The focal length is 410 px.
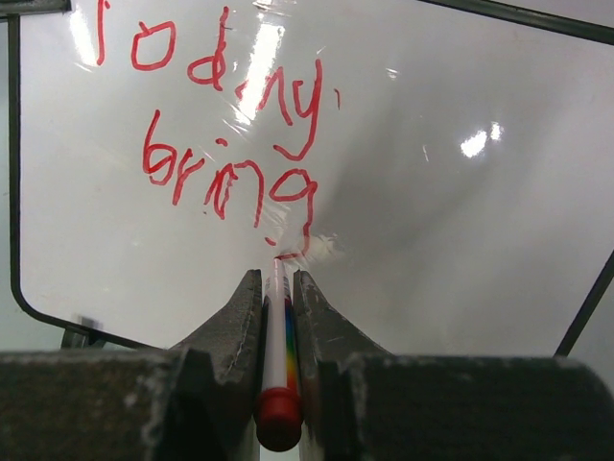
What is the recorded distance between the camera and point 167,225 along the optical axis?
20.6cm

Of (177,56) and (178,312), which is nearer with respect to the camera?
(177,56)

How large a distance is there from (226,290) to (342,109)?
0.354 ft

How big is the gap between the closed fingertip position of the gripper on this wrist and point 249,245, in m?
0.061

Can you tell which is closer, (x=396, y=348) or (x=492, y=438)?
(x=492, y=438)

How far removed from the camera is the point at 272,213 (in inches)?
7.87

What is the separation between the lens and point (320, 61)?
0.178m

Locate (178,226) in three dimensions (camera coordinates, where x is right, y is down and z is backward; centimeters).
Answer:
(-6.5, -0.2, -20.6)

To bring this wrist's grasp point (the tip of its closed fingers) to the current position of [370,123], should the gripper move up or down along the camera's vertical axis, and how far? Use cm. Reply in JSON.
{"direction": "up", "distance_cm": 6.5}

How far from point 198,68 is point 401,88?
90mm

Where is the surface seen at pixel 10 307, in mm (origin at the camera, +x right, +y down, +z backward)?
(-193, 50, -254)

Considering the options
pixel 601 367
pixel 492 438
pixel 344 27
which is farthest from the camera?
pixel 601 367

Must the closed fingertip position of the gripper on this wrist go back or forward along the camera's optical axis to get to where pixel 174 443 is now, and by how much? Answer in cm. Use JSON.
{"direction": "back", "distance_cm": 11.1}

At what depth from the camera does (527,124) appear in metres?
0.178

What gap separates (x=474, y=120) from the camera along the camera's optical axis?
7.07 inches

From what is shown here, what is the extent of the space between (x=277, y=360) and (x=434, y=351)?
15.7 centimetres

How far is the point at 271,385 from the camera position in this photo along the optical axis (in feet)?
0.245

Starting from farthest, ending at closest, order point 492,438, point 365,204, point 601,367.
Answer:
point 601,367 > point 365,204 > point 492,438

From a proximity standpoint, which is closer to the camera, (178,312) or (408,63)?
(408,63)

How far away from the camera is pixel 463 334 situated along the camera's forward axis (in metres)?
0.212

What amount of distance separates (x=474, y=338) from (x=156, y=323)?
16.8 cm

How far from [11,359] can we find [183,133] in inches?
6.73

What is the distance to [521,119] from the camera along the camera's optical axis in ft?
0.584

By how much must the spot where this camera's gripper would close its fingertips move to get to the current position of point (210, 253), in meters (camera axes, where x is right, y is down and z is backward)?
(-0.040, -0.006, -0.060)

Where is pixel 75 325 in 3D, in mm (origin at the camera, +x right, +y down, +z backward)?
(-135, 55, -230)

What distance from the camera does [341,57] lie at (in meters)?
0.177

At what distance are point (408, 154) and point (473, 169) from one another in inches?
1.15
